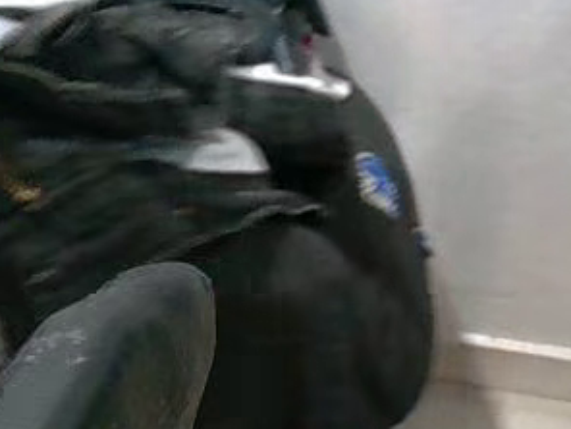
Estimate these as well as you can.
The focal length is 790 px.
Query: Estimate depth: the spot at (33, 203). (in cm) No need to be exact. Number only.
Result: 34
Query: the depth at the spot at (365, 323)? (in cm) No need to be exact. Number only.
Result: 45
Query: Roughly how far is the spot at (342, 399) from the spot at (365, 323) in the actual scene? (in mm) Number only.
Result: 54
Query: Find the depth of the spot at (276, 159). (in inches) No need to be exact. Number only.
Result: 18
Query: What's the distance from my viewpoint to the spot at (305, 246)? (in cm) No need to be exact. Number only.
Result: 41
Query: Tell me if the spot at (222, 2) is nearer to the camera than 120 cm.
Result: Yes
